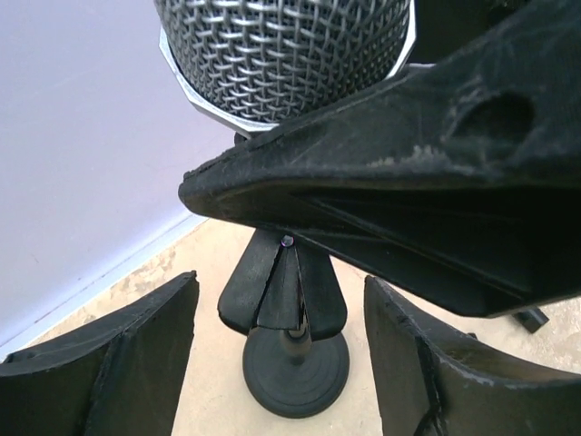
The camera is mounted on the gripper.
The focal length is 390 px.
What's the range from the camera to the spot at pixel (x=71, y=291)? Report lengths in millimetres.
492

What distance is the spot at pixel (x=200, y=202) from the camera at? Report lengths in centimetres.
8.9

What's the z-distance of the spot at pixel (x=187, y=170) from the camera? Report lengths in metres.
0.514

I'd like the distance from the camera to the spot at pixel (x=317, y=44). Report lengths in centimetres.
6.0

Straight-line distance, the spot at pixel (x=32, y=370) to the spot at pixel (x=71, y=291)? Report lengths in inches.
19.4

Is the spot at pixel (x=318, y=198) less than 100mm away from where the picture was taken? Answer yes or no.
yes

